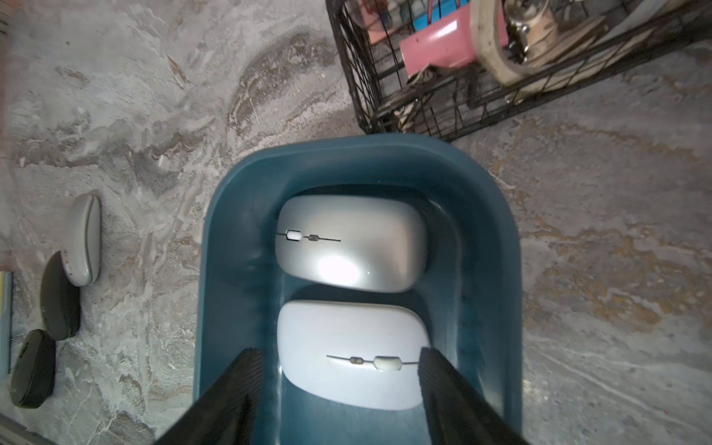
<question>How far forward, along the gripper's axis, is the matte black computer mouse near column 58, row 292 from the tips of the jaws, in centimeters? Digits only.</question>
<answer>17.9</answer>
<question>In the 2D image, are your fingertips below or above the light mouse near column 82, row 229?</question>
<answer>below</answer>
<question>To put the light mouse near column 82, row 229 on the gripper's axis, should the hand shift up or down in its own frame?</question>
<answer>down</answer>
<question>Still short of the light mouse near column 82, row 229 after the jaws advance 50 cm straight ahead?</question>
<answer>no</answer>
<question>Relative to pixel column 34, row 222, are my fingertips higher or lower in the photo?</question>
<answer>lower</answer>
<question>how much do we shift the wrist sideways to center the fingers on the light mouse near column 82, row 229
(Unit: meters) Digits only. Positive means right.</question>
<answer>-0.318</answer>
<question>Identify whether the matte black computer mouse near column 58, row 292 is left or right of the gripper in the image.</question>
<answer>left</answer>
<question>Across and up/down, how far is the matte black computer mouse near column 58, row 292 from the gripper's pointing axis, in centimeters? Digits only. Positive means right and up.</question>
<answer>[-36.4, -13.2]</answer>
